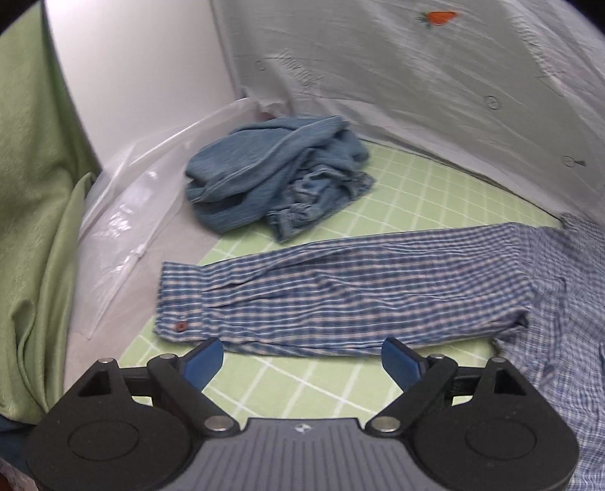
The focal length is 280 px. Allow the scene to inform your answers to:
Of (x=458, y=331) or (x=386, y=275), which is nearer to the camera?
(x=458, y=331)

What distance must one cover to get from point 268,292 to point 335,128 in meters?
0.287

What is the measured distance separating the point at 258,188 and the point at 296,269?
121mm

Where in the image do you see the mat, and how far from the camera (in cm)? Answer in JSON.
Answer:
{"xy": [435, 196], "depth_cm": 42.4}

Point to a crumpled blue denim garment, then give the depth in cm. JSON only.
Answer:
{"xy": [276, 174], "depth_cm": 36.0}

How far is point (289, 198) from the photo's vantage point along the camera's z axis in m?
0.367

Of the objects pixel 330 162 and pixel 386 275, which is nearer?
pixel 386 275

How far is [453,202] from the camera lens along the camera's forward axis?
416mm

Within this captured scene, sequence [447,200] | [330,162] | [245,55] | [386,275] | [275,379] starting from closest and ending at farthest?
[275,379], [386,275], [330,162], [447,200], [245,55]

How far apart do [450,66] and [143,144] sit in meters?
0.586

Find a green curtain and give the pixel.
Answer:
[34,189]

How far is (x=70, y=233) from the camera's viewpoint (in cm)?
31.5

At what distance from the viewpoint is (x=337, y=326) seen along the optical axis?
0.278 meters

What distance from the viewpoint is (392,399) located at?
234 millimetres

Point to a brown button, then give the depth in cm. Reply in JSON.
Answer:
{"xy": [180, 326], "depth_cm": 27.1}

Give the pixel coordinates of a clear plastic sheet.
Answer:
[125, 212]

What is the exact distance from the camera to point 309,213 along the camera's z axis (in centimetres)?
34.2

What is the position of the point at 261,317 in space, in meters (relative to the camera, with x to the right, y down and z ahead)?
(-0.043, 0.045, 0.291)

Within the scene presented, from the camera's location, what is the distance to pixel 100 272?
1.055 ft

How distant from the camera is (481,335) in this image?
259mm

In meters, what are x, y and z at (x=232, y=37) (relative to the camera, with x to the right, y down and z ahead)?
(-0.165, -0.563, 0.477)

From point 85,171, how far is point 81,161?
0.023 m
